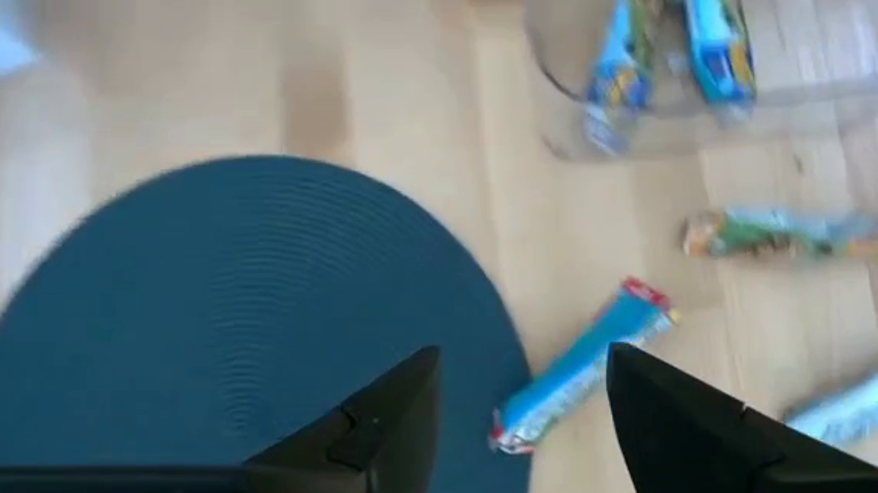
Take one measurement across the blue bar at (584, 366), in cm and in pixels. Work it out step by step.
Real span ≈ 13.4 cm
Edges: (501, 450), (658, 292)
Span in pixels = √((658 - 501)² + (450 - 292)²) = 223 px
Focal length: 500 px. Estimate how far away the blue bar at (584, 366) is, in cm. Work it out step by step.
Distance from the camera = focal length × real span / span in pixels = 500 × 13.4 / 223 = 30.0 cm
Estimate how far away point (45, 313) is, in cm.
33.9
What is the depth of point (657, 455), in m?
0.079
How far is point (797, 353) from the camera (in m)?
0.309
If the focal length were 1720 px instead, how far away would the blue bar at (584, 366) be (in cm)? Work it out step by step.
Distance from the camera = focal length × real span / span in pixels = 1720 × 13.4 / 223 = 103.4 cm
